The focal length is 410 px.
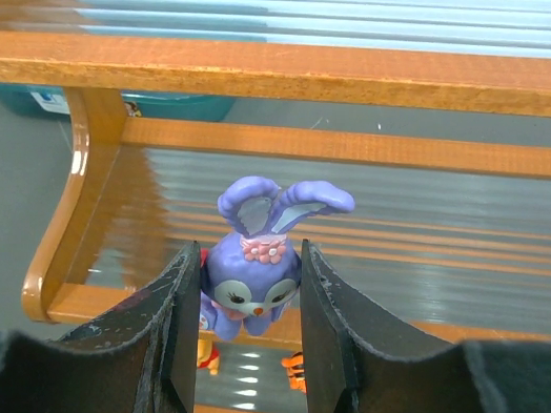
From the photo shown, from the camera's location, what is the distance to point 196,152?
0.926 feet

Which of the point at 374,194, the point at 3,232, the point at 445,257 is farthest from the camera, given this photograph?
the point at 3,232

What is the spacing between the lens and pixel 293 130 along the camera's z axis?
28.3cm

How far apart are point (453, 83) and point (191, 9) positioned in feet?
0.30

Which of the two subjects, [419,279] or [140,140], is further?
[140,140]

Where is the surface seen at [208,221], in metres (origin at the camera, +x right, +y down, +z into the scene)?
(-0.042, 0.009, 0.256)

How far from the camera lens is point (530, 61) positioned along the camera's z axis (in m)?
0.12

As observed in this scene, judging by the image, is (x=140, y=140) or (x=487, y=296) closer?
(x=487, y=296)

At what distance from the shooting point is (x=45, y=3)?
0.15 m

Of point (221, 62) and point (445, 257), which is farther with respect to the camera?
point (445, 257)

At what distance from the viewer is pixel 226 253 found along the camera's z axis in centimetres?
13.2

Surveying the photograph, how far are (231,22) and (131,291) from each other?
156 mm

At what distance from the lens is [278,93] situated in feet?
0.40

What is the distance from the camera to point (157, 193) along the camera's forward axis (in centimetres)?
26.6

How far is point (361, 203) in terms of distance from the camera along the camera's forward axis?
262 mm

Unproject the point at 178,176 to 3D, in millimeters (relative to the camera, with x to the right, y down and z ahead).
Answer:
(-65, -20, 274)

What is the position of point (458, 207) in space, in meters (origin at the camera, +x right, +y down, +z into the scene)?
(0.115, 0.001, 0.260)

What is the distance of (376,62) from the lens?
121mm

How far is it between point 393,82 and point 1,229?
0.45 meters

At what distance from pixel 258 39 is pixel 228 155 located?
15.2cm

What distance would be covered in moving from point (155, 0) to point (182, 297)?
0.11 meters

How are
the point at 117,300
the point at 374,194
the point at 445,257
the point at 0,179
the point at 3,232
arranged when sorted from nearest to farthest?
1. the point at 117,300
2. the point at 445,257
3. the point at 374,194
4. the point at 3,232
5. the point at 0,179

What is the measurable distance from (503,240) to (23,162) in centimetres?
49.2
